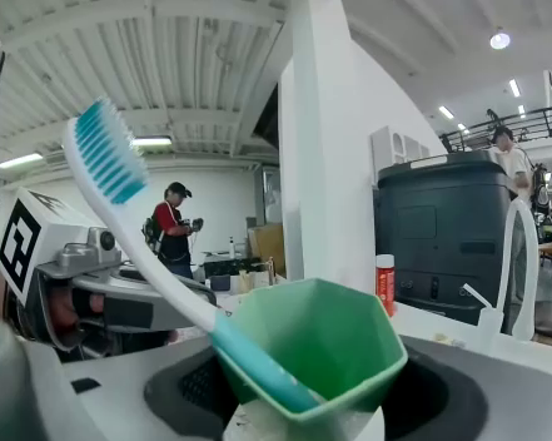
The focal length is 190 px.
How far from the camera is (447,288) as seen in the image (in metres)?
0.470

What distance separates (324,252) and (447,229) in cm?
45.5

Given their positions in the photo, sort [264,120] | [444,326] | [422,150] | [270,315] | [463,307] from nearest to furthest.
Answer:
[270,315] < [444,326] < [463,307] < [422,150] < [264,120]

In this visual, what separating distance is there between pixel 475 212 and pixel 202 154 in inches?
165.06

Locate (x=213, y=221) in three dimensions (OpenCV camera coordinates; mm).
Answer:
(-1232, 4, 3734)

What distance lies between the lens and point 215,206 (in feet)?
12.408

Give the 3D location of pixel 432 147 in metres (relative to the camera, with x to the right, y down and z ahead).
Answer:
(2.537, -1.305, 2.402)

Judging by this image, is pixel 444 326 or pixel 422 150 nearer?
pixel 444 326

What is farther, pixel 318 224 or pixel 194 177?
pixel 194 177

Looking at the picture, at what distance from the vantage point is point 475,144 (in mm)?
3527

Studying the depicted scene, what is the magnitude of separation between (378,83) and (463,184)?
2526 millimetres

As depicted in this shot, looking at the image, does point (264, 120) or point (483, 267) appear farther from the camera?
point (264, 120)

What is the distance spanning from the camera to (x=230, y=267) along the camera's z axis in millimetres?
1591

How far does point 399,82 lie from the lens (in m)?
3.859

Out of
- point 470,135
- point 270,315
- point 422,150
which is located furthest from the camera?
point 470,135

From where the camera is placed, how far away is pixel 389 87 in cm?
216.6

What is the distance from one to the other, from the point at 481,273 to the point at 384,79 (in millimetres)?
3005

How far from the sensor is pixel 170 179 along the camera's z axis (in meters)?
3.609

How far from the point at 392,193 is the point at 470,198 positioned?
30.3 centimetres

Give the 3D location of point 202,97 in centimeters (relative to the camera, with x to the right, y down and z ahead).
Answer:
(-104.5, -165.9, 234.2)

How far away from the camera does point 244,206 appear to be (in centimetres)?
393.2

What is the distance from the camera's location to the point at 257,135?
10.144 ft

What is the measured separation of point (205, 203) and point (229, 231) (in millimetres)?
713
